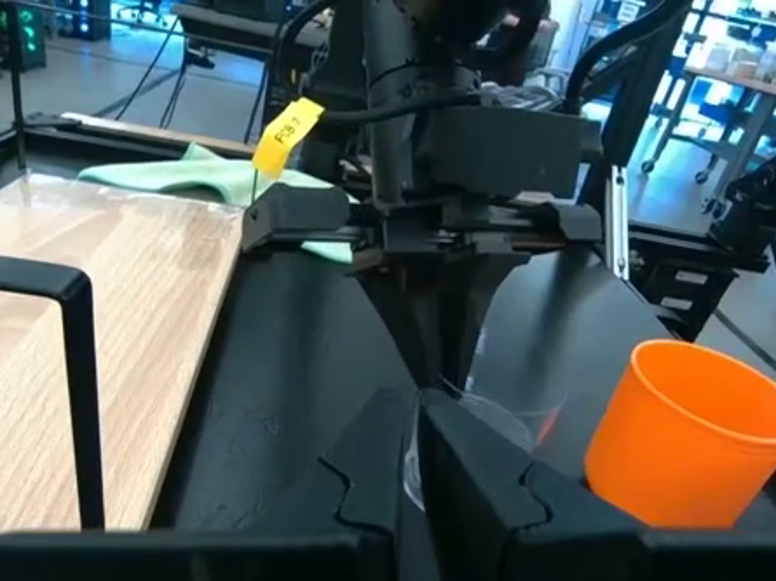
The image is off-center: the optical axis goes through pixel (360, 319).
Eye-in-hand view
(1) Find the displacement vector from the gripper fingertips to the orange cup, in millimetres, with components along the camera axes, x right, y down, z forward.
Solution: [153, 32, 158]
